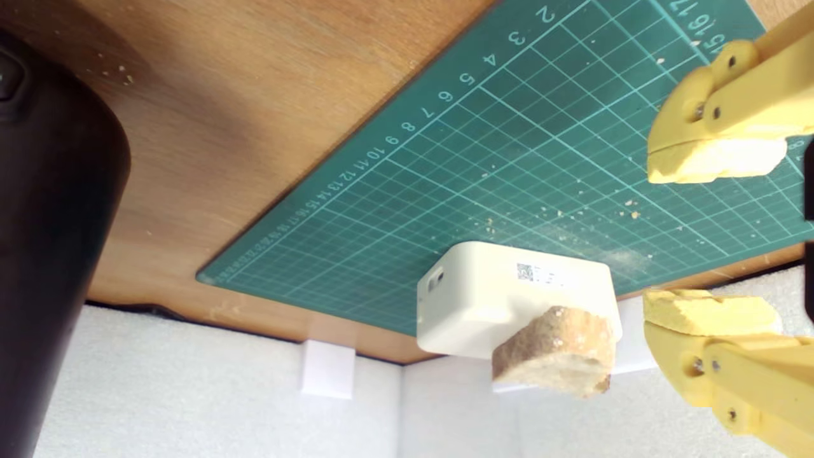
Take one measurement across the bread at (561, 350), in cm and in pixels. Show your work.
Actual span: about 8.4 cm
Edges: (499, 345), (613, 355)
Span in pixels = sqrt((613 - 499)^2 + (355 - 345)^2) = 114 px
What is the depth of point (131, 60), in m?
0.220
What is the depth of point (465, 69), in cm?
21.2
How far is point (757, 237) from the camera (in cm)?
33.5
